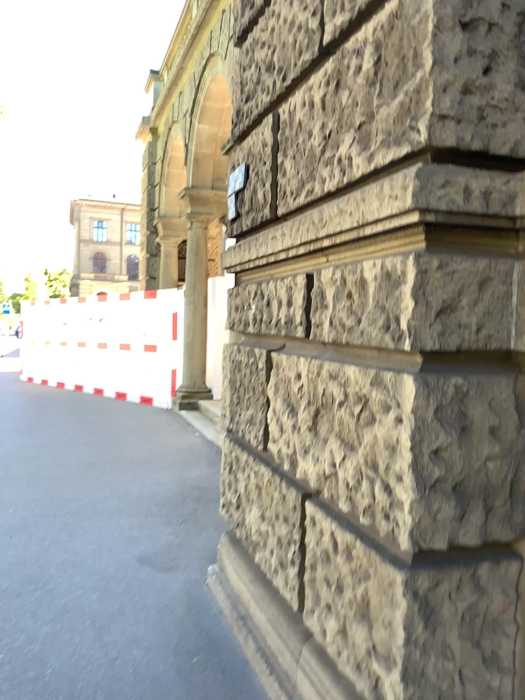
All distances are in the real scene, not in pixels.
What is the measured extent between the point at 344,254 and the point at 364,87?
1.65 feet

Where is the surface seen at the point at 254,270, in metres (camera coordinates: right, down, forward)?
(-0.04, -0.35, 2.63)

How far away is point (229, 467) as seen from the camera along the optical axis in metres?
3.15

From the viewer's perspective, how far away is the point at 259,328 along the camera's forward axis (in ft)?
8.52

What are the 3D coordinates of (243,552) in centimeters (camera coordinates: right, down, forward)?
(-10, 102, 291)

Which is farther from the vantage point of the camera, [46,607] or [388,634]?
[46,607]

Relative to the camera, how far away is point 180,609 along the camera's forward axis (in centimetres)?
299

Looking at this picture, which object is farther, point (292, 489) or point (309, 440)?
point (292, 489)

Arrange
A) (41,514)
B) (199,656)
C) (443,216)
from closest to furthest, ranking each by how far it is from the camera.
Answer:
(443,216)
(199,656)
(41,514)

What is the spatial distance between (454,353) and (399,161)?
0.53 m

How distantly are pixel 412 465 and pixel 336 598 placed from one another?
0.63 m

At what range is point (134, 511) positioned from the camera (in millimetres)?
4551

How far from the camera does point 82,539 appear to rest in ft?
13.1

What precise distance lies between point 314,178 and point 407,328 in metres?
0.83

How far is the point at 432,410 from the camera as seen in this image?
1478 mm

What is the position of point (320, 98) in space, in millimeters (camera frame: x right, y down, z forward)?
(197, -874, 2043)

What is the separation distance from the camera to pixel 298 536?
7.06ft

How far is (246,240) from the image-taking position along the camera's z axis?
109 inches

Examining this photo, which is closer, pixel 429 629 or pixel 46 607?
pixel 429 629

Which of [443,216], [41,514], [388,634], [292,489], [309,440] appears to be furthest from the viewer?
[41,514]

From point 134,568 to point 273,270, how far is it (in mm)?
2134

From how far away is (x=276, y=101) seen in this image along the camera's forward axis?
246cm

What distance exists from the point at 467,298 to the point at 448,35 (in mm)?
647
